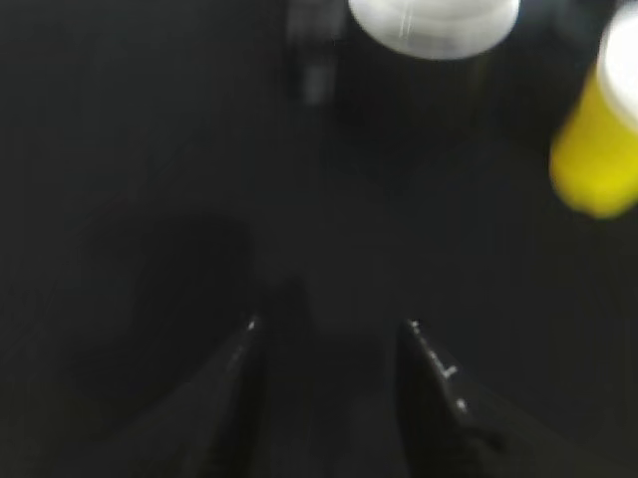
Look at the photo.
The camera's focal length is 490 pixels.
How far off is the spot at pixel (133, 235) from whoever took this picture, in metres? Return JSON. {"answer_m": 0.254}
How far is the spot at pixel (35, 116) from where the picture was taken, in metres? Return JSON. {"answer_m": 0.283}
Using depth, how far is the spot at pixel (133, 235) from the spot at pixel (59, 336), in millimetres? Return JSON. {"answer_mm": 58}
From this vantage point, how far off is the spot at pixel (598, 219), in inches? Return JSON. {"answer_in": 10.4}
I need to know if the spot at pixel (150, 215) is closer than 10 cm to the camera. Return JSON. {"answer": false}
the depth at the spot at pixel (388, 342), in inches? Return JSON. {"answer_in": 9.2}
